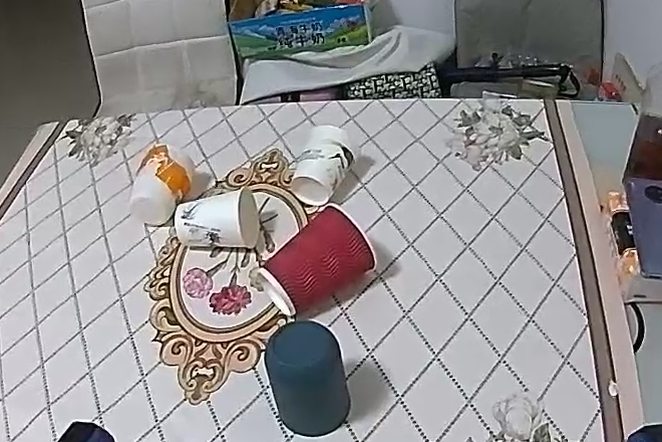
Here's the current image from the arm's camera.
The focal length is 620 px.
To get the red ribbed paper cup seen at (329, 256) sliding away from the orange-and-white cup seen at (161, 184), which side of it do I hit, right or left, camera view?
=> Left
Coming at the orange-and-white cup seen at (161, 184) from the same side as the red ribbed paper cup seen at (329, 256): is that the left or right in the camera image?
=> Right
